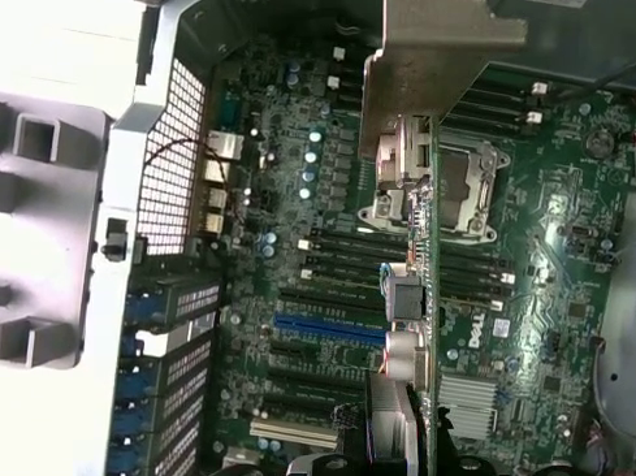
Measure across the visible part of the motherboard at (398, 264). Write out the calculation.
Physical size ≈ 29.6 cm
Edges: (210, 246), (608, 286)
Apparent size = √((608 - 210)² + (286 - 246)²) = 400 px
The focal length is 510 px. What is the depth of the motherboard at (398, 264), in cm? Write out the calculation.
Distance = focal length · physical size / apparent size = 510 · 29.6 / 400 = 37.7 cm
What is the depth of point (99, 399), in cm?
23.8
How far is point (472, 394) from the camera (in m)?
0.384
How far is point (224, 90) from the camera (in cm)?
36.1
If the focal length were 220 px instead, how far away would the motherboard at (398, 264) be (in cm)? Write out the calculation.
Distance = focal length · physical size / apparent size = 220 · 29.6 / 400 = 16.3 cm
